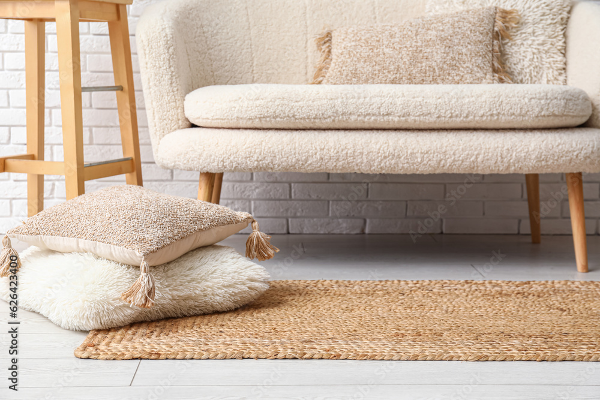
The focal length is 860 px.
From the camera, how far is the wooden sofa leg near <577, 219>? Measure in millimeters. 2210 millimeters
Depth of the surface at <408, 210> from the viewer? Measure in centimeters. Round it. 279 centimeters
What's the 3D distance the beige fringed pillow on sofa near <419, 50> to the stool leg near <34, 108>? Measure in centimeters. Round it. 111 centimeters
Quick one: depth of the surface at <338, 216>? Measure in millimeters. 2788 millimeters
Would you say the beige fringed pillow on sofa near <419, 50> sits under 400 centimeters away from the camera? yep
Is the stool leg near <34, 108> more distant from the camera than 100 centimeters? yep
